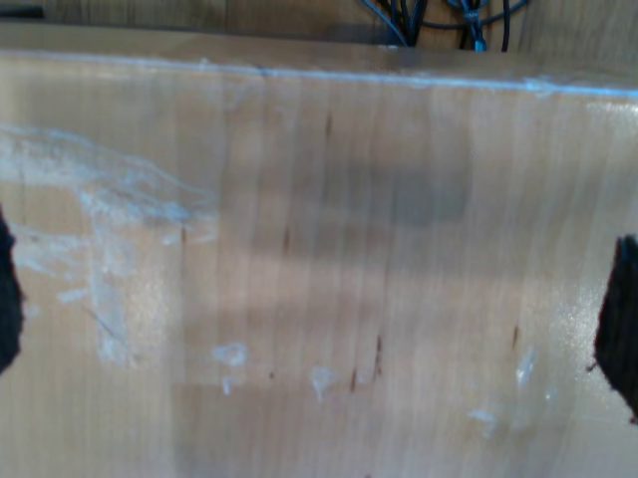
<question>Does the scuffed wooden desk @ (319, 229) fall at a range of less than 86 millimetres from the camera? Format: JSON</question>
<answer>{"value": false}</answer>
<question>what depth is pixel (550, 320) at
Measure in millimeters. Roughly is fine. Format: JSON</question>
<answer>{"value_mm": 122}</answer>
<question>What is the distance between the camera and pixel (540, 204)? Measure in millimeters. Roughly is fine. Format: JSON</question>
<answer>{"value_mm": 113}</answer>
<question>How far from the camera would you say pixel (287, 216) is? Measure in millimeters. Roughly is fine. Format: JSON</question>
<answer>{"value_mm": 115}</answer>
<question>From this vantage point, how far off is pixel (436, 133)? Measure in millimeters. Roughly is fine. Format: JSON</question>
<answer>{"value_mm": 109}</answer>
<question>What's the depth to pixel (388, 207)? Measure in millimeters. Roughly is fine. Format: JSON</question>
<answer>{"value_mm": 114}</answer>
